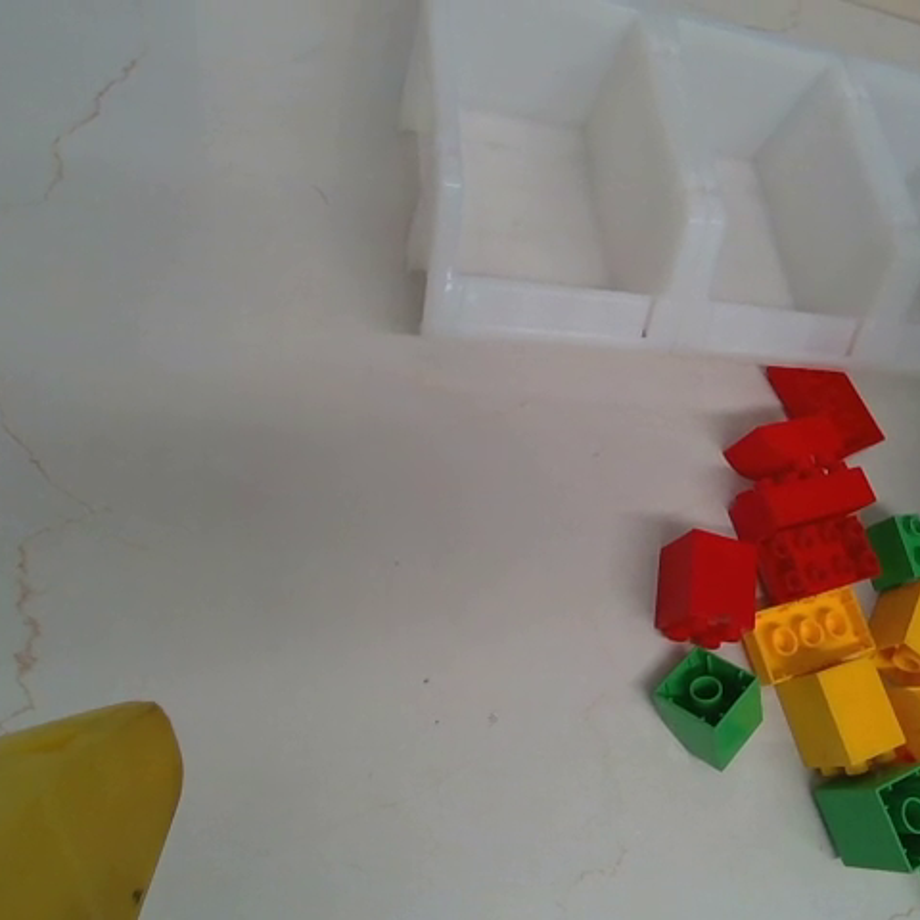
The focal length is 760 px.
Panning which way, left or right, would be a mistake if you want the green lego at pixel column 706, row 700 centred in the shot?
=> Left.
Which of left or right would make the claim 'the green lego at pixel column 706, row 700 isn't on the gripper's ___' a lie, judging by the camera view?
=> Right.
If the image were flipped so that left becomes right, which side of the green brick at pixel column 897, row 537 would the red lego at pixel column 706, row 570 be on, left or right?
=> Right.
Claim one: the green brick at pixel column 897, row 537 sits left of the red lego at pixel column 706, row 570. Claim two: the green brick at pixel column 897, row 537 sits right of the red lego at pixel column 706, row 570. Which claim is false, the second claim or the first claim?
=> The first claim.
